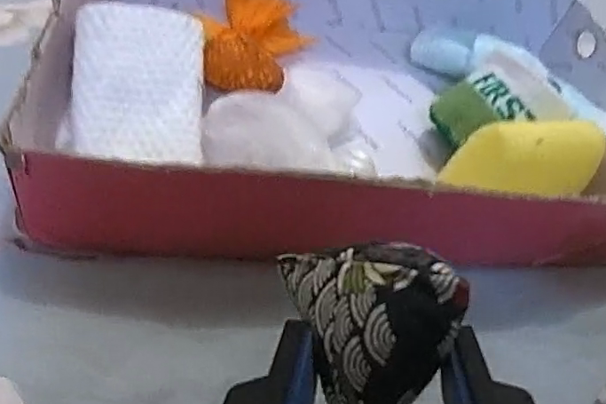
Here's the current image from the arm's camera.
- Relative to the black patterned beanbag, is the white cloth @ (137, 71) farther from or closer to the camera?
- farther
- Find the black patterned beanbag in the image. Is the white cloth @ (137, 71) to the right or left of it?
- left
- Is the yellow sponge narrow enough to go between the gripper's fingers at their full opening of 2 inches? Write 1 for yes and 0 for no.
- 1
